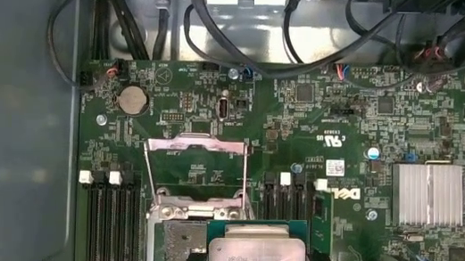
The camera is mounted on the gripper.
I'm curious how wide the finned heat sink is.
A) 5 cm
B) 2 cm
=> A
In the actual world, the finned heat sink at (x=427, y=194) is how far from the cpu cover at (x=196, y=144)?
A) 16 cm
B) 5 cm
C) 9 cm
D) 30 cm
=> A
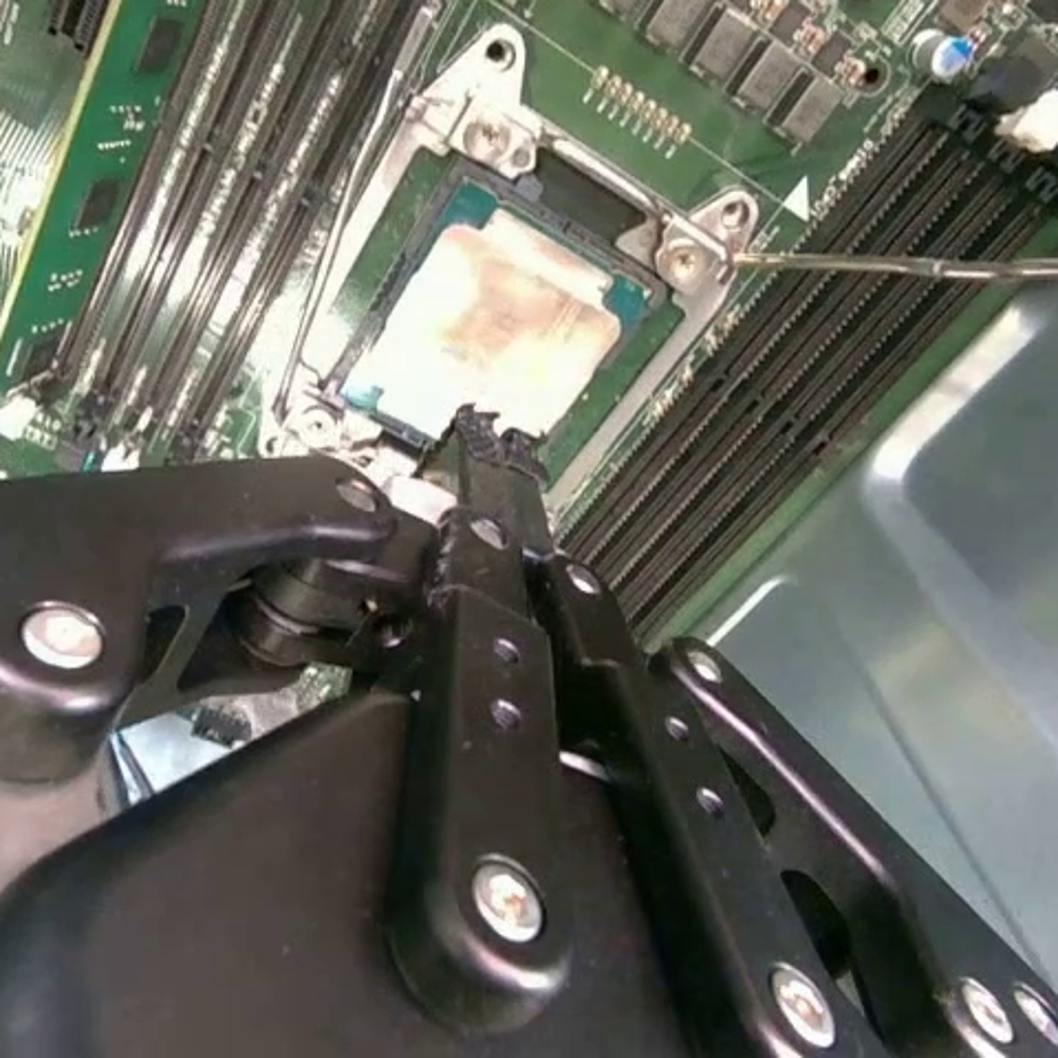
I'm curious how wide the cpu is.
A) 2 cm
B) 4 cm
C) 1 cm
=> B
In the actual world, the cpu at (x=490, y=320) is how far from the thin locking lever at (x=887, y=265)?
A) 22 cm
B) 8 cm
C) 13 cm
=> B
